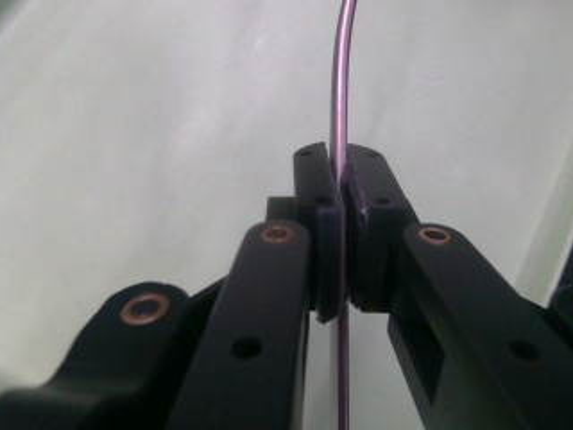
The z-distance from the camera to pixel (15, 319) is 15.1cm.
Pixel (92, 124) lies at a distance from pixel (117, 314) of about 13.0cm.
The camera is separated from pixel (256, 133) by 17.1cm.
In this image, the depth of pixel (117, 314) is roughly 6.3cm.
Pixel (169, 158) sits 16.7cm from the camera.
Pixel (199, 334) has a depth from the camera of 6.8cm.
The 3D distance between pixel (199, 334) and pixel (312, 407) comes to 10.1cm.
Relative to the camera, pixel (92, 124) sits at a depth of 16.8cm.
